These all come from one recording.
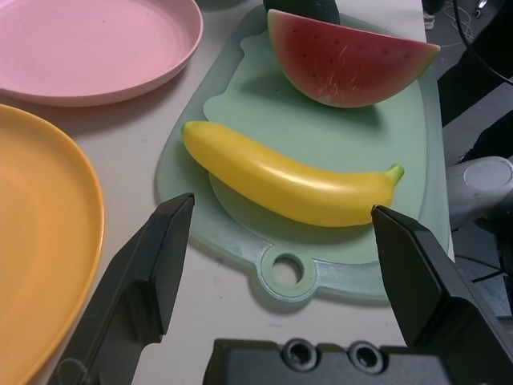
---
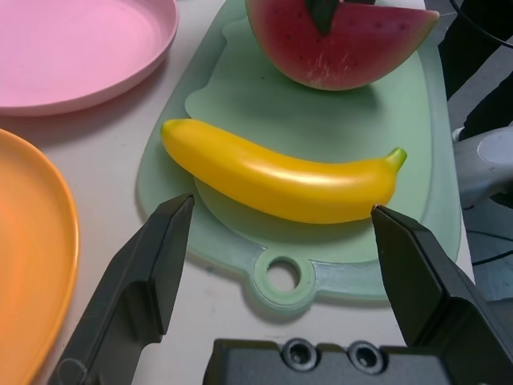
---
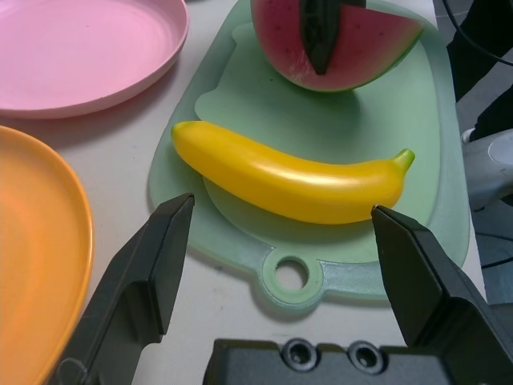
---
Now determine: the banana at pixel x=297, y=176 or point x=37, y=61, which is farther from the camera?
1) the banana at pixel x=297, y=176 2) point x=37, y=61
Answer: 2) point x=37, y=61
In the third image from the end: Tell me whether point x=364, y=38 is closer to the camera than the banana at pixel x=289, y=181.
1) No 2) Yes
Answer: 1) No
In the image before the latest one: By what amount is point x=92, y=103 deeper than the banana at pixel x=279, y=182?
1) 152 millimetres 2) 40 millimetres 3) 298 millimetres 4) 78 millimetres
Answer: 2) 40 millimetres
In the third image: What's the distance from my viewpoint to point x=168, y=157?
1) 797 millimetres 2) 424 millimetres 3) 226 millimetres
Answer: 3) 226 millimetres
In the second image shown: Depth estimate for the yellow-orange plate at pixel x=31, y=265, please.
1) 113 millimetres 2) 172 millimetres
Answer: 2) 172 millimetres
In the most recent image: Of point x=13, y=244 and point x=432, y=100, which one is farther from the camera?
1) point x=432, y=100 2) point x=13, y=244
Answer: 1) point x=432, y=100
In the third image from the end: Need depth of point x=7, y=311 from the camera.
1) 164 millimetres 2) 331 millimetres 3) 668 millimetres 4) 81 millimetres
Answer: 1) 164 millimetres
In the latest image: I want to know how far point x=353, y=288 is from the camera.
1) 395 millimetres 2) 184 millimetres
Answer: 2) 184 millimetres
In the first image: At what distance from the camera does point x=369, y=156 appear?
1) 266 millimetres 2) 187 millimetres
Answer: 1) 266 millimetres
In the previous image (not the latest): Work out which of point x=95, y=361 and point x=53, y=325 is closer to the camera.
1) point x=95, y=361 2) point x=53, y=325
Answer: 1) point x=95, y=361
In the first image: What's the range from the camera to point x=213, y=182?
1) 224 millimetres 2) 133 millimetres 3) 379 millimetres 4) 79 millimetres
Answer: 1) 224 millimetres
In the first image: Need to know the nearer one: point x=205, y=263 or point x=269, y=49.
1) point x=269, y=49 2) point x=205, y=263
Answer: 2) point x=205, y=263
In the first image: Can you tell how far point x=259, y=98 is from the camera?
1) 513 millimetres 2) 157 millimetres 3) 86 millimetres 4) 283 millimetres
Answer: 4) 283 millimetres
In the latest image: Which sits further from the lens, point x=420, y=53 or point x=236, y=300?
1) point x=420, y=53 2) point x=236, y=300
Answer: 1) point x=420, y=53
